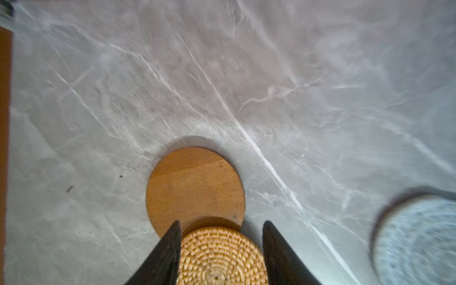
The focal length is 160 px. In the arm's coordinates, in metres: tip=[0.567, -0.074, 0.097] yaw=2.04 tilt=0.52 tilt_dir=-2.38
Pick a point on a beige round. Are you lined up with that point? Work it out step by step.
Beige round: at (220, 257)
Where the gripper would land: (231, 195)
Gap right in the image ≈ -0.012 m
Gap up in the image ≈ -0.059 m
Image right, in the arm's axes = (cos(yaw), sin(yaw)) = (cos(2.04), sin(2.04)) = (-0.452, 0.892)
Image up, in the arm's axes = (-sin(yaw), cos(yaw)) = (-0.892, -0.452)
Move = gap right * image right + gap up * image up = -0.012 * (-0.452, 0.892) + (-0.059) * (-0.892, -0.452) = (0.058, 0.016) m
Goal = tip + move = (0.567, -0.074) + (0.058, 0.016) = (0.625, -0.058) m
Distance to move = sqrt(0.058^2 + 0.016^2) = 0.060 m
Lined up (within 0.02 m)? 0.060 >= 0.02, so no
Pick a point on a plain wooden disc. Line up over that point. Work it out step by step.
Plain wooden disc: at (195, 190)
Where the gripper would land: (231, 195)
Gap right in the image ≈ -0.039 m
Gap up in the image ≈ 0.003 m
Image right, in the arm's axes = (cos(yaw), sin(yaw)) = (cos(2.04), sin(2.04)) = (-0.452, 0.892)
Image up, in the arm's axes = (-sin(yaw), cos(yaw)) = (-0.892, -0.452)
Move = gap right * image right + gap up * image up = -0.039 * (-0.452, 0.892) + 0.003 * (-0.892, -0.452) = (0.015, -0.036) m
Goal = tip + move = (0.567, -0.074) + (0.015, -0.036) = (0.582, -0.110) m
Distance to move = sqrt(0.015^2 + (-0.036)^2) = 0.039 m
Lined up already (within 0.02 m)? 0.039 >= 0.02, so no
